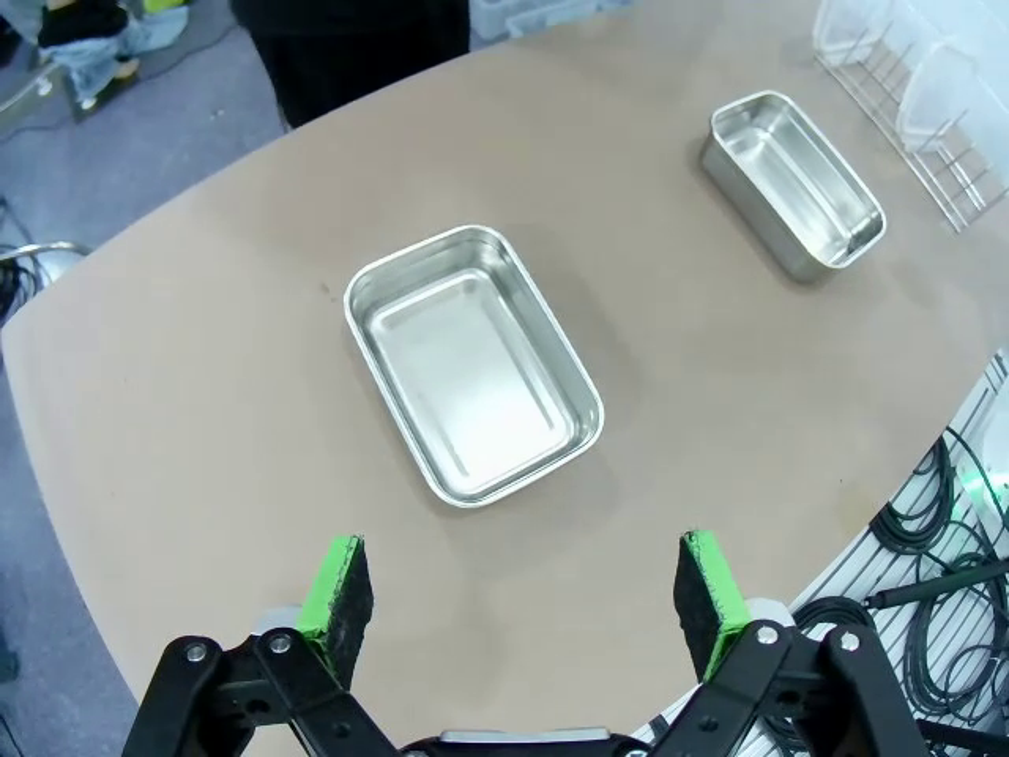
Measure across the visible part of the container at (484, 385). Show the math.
Actual span ≈ 18.8 cm
Edges: (411, 246), (533, 478)
Span in pixels = √((533 − 411)² + (478 − 246)²) = 262 px
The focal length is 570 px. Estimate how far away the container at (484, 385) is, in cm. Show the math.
Distance from the camera = focal length × actual span / span in pixels = 570 × 18.8 / 262 = 40.9 cm
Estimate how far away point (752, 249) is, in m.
0.481
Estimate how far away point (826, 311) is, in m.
0.472
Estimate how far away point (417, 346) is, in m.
0.430
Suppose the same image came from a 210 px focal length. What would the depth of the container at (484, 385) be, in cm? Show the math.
Distance from the camera = focal length × actual span / span in pixels = 210 × 18.8 / 262 = 15.1 cm
